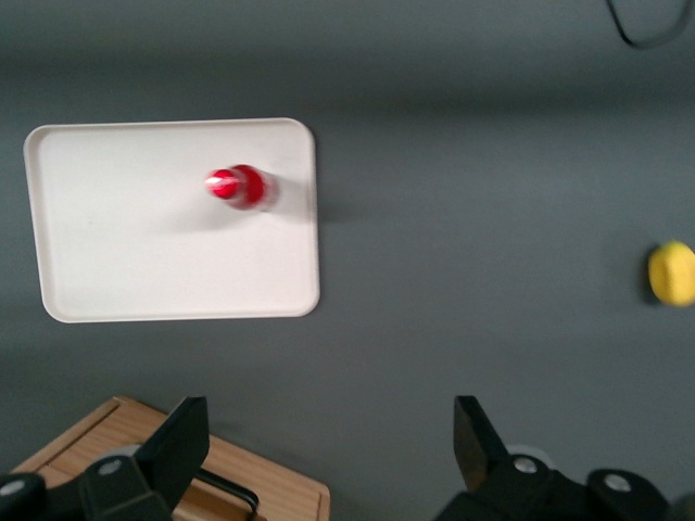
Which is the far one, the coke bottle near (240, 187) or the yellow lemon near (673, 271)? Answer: The yellow lemon.
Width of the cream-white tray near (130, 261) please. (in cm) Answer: 26.5 centimeters or so.
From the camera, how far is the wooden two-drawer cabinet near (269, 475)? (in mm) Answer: 572 millimeters.
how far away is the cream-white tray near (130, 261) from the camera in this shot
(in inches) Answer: The cream-white tray near (130, 261) sits about 22.4 inches away.
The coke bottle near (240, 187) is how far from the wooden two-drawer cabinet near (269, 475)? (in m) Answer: That's roughly 0.400 meters.
